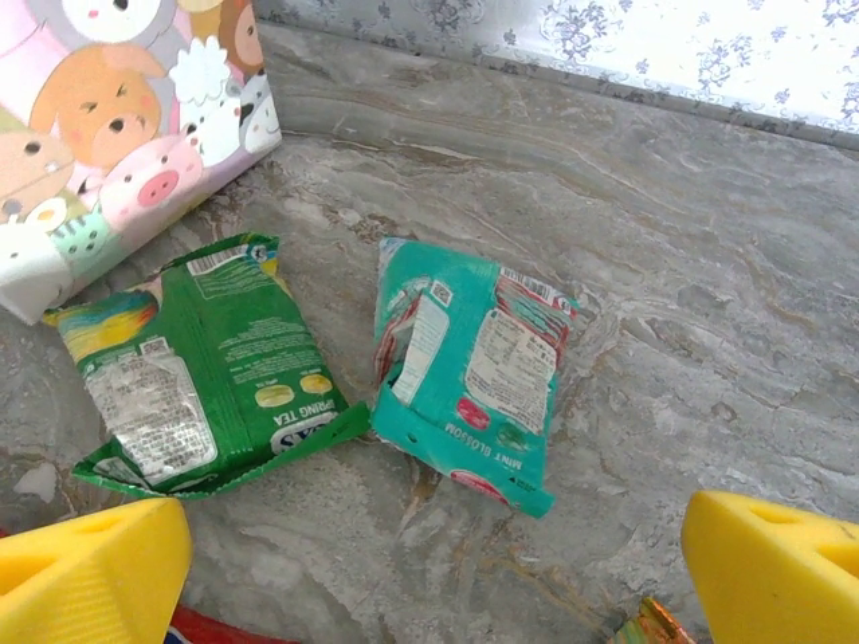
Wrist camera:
If a wiper moved leftward across the whole photo, which would it pass later, the teal packet @ 470,370 or the green packet @ 201,362?
Answer:
The green packet
If I drag the teal packet @ 470,370 straight away from the green packet @ 201,362, which way does it move in the image, right or left?
Answer:
Right
